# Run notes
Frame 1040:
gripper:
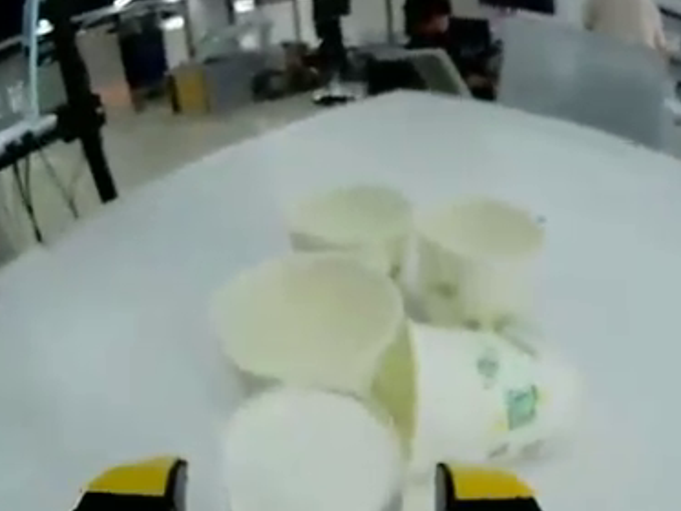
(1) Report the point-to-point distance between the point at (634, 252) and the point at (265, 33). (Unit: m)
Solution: around 5.928 meters
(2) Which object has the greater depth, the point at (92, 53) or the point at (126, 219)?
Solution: the point at (92, 53)
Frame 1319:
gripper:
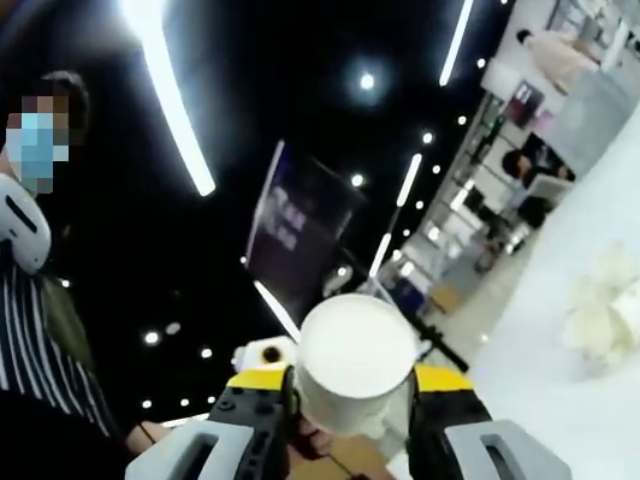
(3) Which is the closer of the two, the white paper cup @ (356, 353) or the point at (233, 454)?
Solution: the point at (233, 454)
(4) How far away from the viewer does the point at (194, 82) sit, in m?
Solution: around 1.652 meters
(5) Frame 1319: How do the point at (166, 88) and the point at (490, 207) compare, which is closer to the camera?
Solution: the point at (166, 88)
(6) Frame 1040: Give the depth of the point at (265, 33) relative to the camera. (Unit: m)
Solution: around 5.034 meters
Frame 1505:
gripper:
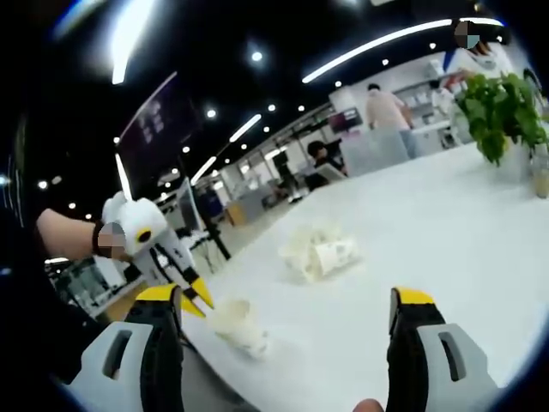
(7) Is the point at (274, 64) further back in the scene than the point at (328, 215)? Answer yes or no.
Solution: yes
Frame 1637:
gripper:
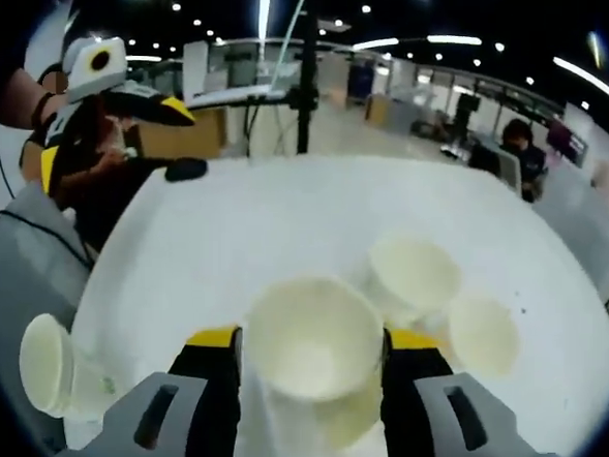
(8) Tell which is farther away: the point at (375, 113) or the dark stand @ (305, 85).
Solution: the point at (375, 113)
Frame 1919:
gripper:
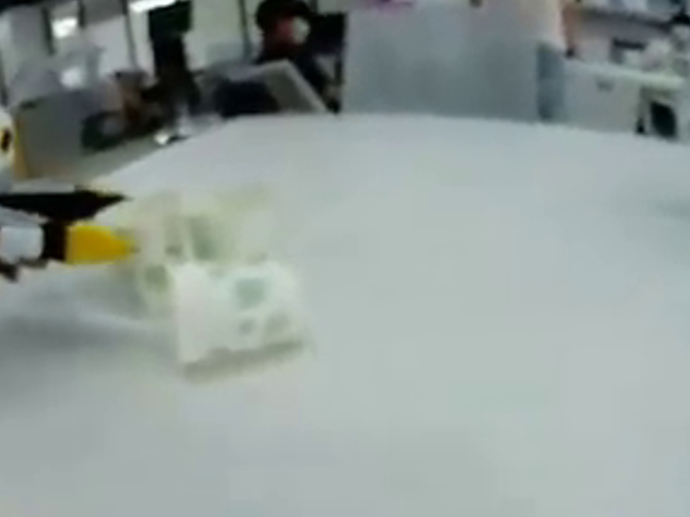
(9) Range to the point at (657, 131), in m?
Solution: around 2.294 meters
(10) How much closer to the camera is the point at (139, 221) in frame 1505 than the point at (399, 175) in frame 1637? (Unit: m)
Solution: 0.310 meters
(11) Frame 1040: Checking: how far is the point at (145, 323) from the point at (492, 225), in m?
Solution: around 0.247 meters
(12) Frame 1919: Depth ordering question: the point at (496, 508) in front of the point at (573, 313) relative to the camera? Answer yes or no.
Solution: yes
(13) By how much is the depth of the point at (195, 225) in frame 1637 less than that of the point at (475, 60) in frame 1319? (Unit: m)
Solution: 3.048 meters
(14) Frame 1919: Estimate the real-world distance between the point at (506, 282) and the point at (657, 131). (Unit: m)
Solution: around 2.545 meters
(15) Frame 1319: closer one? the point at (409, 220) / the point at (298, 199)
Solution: the point at (298, 199)
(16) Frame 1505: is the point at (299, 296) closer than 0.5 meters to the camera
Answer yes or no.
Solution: yes
